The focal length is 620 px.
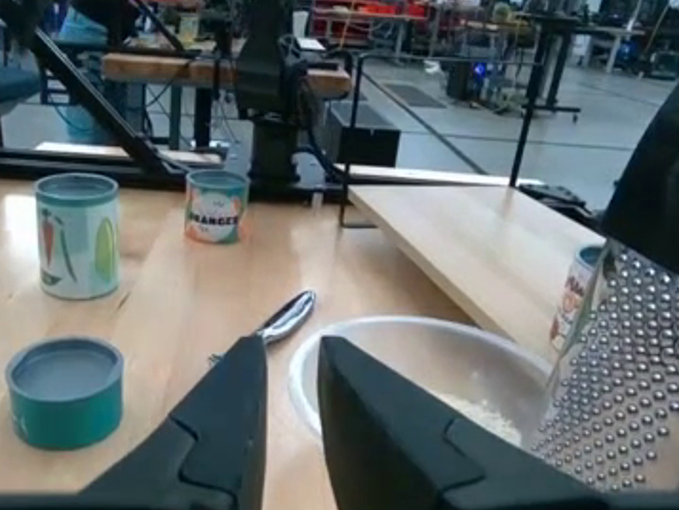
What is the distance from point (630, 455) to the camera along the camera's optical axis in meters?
0.21

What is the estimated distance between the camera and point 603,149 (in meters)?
3.61

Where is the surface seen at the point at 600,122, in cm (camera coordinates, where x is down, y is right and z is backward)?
(-83.3, 161.4, -420.4)

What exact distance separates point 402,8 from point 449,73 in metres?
0.52

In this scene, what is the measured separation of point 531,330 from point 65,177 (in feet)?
1.21

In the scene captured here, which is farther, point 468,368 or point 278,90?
point 278,90

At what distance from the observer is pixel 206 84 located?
72.51 inches

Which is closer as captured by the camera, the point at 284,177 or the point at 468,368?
the point at 468,368

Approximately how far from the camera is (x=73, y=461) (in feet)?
1.00

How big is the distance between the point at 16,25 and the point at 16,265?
335 millimetres

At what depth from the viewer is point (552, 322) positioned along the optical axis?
0.43 meters

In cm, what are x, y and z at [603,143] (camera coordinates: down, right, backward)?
(-61.7, 144.3, -370.4)

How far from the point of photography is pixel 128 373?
0.38m

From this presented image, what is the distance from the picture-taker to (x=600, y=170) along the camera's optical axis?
3.17 metres

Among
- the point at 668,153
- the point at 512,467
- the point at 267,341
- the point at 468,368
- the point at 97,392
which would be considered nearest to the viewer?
the point at 512,467

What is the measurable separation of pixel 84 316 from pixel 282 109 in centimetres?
35.8

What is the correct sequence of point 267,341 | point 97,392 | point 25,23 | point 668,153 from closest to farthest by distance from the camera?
point 668,153
point 97,392
point 267,341
point 25,23

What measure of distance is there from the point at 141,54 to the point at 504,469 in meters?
2.00

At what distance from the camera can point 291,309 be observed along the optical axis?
48.3cm

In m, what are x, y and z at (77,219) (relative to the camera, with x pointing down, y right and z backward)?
(-0.027, -0.196, -0.436)

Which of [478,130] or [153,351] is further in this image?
[478,130]

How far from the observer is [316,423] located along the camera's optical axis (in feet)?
1.00

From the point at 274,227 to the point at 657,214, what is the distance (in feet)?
1.65
